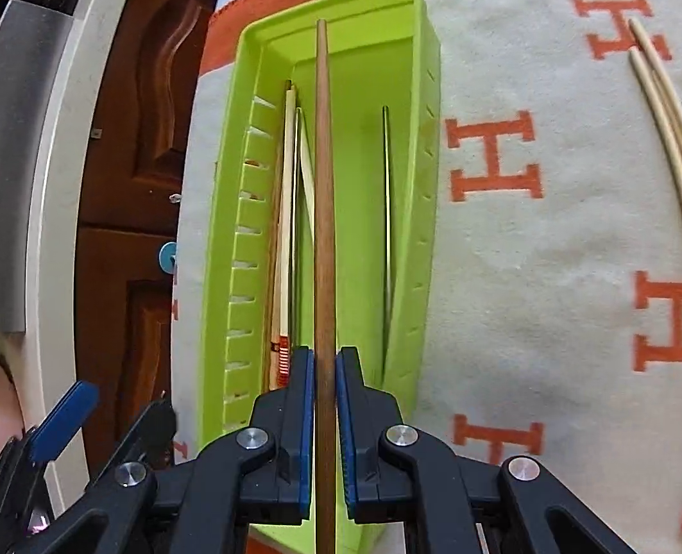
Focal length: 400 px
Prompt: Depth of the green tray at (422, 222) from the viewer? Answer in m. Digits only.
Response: 0.17

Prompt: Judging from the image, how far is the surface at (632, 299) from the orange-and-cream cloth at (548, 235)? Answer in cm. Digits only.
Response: 5

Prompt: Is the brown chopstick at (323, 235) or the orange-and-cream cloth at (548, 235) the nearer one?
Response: brown chopstick

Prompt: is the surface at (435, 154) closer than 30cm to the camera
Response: Yes.

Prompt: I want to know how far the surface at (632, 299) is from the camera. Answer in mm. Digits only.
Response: 142

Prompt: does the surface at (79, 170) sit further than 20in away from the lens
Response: No.

